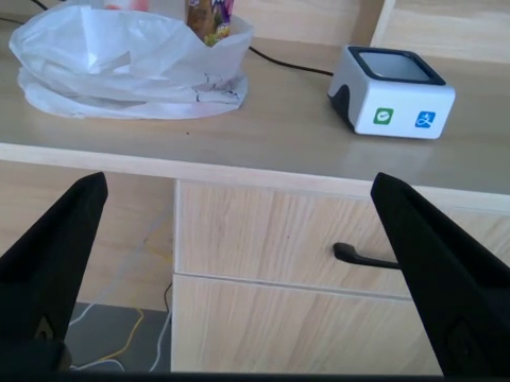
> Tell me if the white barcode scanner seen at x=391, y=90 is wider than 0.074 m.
Yes
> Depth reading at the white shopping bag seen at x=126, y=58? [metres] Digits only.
0.270
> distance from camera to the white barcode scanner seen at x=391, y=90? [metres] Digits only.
0.346
